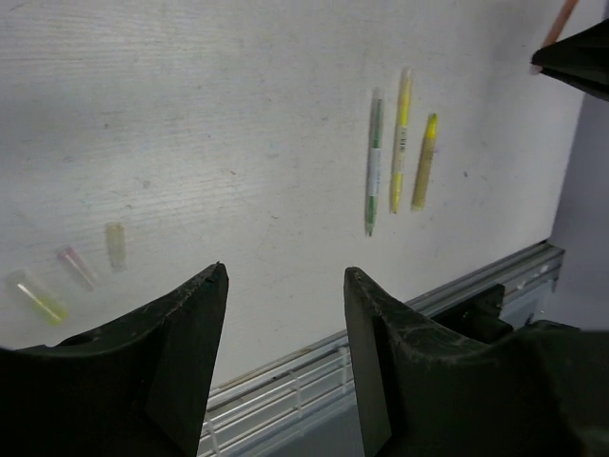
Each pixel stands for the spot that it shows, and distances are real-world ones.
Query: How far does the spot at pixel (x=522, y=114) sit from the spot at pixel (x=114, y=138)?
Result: Approx. 49.6 centimeters.
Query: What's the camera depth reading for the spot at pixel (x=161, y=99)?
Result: Approx. 25.1 centimeters.
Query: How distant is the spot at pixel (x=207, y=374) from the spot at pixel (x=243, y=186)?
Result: Approx. 20.1 centimeters.
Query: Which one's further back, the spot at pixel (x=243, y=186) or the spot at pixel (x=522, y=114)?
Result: The spot at pixel (x=522, y=114).
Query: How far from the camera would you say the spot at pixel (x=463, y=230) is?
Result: Approx. 50.0 centimeters.
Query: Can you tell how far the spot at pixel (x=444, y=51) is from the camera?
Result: Approx. 38.0 centimeters.
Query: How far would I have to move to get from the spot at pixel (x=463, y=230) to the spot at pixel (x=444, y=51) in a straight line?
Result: Approx. 23.1 centimeters.
